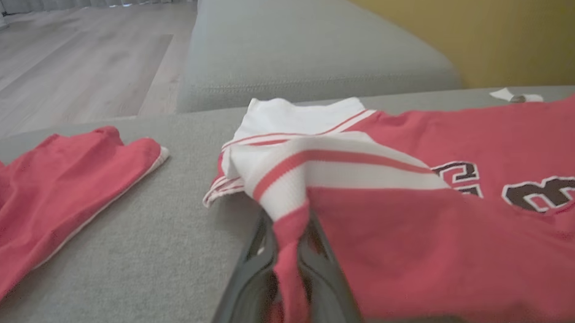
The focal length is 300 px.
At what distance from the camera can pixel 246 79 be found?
53.4 centimetres

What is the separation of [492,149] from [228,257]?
24.1cm

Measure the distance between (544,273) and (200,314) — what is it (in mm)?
172

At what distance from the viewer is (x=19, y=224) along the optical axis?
19.7cm

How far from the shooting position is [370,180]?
0.360 feet

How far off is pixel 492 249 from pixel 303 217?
99 mm

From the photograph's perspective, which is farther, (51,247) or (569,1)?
(569,1)

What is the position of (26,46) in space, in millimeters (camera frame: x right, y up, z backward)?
(-1754, 775, -2005)

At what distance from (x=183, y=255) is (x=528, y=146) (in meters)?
0.300

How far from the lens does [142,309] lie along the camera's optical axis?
155 mm

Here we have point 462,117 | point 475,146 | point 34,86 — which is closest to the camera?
point 475,146

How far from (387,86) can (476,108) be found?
228 millimetres

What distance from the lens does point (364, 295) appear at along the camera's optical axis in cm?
11.1

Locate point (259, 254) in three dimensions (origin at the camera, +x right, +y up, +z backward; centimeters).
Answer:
(-0.8, -2.6, -8.1)

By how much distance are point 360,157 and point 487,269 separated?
0.254ft

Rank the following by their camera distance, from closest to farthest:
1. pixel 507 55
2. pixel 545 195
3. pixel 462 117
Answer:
pixel 545 195 < pixel 462 117 < pixel 507 55

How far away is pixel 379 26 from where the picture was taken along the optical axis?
759 mm

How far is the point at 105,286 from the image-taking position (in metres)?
0.167

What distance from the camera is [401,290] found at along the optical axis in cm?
11.3

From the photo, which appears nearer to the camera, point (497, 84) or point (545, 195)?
point (545, 195)

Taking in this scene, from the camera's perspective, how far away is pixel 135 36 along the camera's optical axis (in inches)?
83.17

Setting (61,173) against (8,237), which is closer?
(8,237)

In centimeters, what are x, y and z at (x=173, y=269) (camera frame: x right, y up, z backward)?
(-6.9, -6.5, -17.5)
